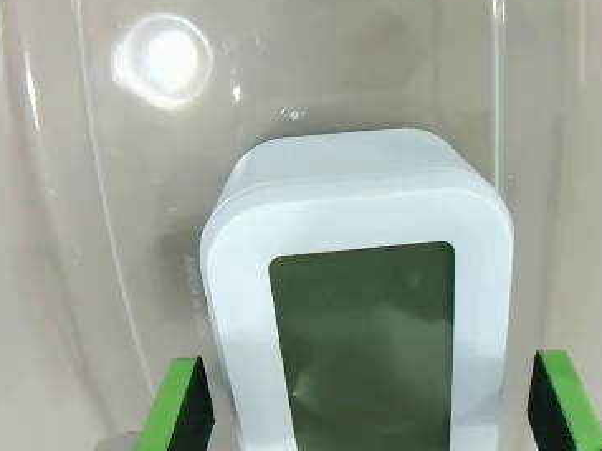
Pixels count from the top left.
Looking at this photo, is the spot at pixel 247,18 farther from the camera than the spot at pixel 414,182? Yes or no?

Yes

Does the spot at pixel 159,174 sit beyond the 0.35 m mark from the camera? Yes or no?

No

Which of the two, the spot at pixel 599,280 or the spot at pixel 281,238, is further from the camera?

The spot at pixel 599,280

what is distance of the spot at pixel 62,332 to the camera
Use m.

0.194 m

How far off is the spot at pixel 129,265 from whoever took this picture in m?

0.183 m

